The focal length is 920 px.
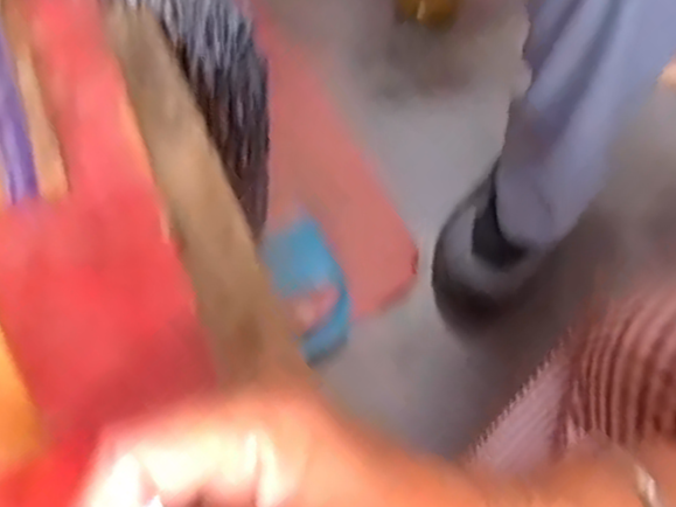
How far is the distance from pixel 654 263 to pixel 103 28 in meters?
0.71

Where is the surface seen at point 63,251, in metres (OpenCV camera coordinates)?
(-0.113, -0.001, 0.388)

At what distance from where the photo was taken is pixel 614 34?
697 millimetres

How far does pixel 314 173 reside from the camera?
1039mm

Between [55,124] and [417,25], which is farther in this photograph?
[417,25]

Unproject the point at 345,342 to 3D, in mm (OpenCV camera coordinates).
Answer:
(7, 84, 864)

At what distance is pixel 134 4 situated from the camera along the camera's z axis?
1.832ft

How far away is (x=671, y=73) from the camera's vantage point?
3.530 ft

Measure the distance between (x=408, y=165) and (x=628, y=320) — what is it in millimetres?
669

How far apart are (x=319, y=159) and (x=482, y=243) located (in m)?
0.24

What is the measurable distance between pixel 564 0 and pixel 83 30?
374 millimetres

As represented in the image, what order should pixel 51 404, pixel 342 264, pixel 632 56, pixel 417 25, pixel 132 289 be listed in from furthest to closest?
pixel 417 25
pixel 342 264
pixel 632 56
pixel 132 289
pixel 51 404

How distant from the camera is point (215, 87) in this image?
611mm

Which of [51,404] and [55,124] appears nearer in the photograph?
[51,404]

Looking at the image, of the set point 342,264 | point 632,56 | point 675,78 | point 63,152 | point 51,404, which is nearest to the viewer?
point 51,404

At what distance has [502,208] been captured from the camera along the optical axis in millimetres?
909

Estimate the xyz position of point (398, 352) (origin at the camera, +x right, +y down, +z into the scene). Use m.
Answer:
(0.059, 0.095, 0.883)

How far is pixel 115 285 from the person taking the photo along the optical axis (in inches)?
14.90

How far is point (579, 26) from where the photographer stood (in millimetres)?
703

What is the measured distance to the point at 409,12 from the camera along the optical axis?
4.050ft

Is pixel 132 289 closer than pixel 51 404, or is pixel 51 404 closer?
pixel 51 404

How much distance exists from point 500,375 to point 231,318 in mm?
563

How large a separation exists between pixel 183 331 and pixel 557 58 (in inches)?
19.00
